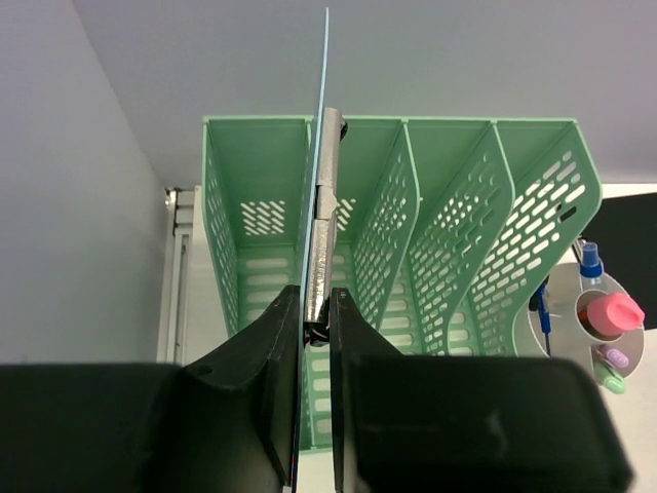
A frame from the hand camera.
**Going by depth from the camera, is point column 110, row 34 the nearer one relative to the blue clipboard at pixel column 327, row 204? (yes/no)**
No.

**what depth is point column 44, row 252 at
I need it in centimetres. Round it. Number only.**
29

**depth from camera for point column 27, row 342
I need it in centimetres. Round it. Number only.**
27

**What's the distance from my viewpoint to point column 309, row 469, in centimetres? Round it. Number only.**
47

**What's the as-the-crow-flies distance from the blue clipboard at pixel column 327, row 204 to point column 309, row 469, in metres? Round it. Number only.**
0.43

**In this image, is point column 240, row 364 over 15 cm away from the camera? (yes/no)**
No.

